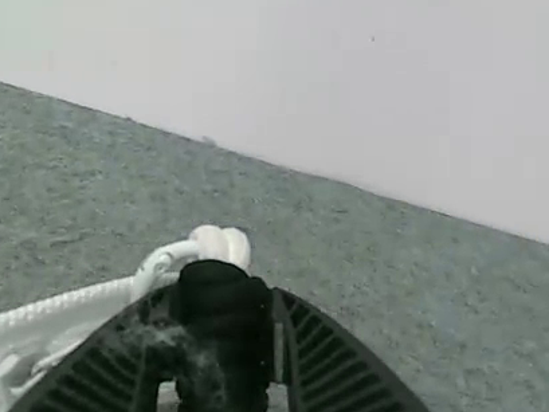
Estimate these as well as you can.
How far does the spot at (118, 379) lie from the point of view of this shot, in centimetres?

10.0 centimetres

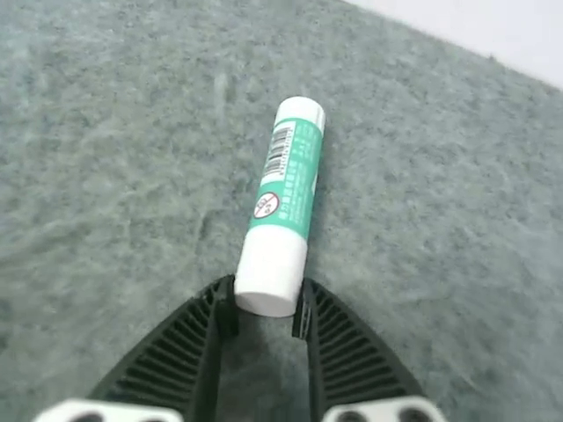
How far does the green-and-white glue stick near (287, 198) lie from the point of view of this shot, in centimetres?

15.3 centimetres

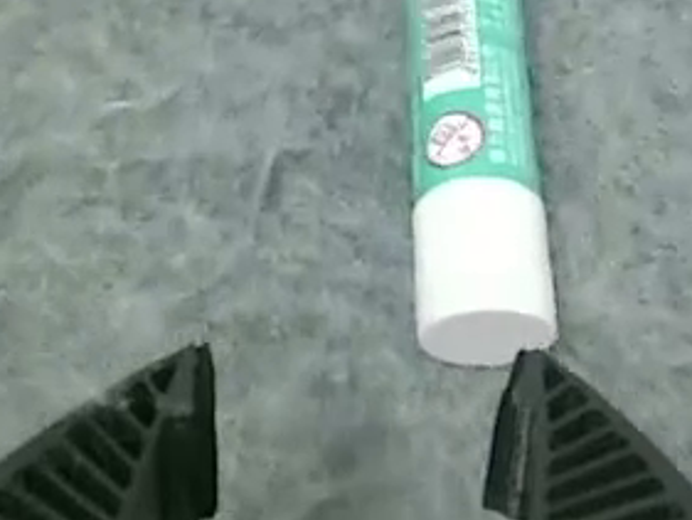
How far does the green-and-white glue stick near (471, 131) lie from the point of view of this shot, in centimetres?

23.2 centimetres

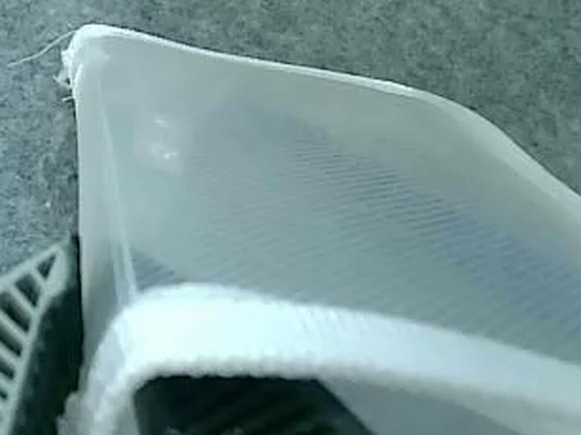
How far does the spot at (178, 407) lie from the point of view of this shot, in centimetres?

10.1 centimetres

